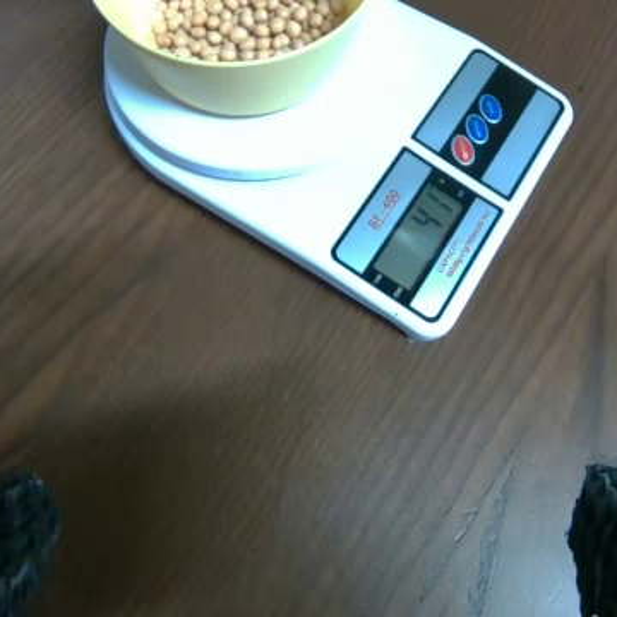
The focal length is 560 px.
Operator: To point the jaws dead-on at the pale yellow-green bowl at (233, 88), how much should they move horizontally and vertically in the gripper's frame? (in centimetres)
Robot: left by 3.2 / up by 5.4
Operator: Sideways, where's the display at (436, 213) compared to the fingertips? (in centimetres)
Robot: right by 5.4
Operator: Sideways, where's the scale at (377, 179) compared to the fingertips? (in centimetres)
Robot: right by 2.7
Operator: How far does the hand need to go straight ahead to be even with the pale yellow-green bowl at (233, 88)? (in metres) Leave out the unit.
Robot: 0.161
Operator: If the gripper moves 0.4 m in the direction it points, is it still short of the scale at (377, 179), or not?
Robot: No.
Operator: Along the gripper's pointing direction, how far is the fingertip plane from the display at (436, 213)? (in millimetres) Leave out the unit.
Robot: 176
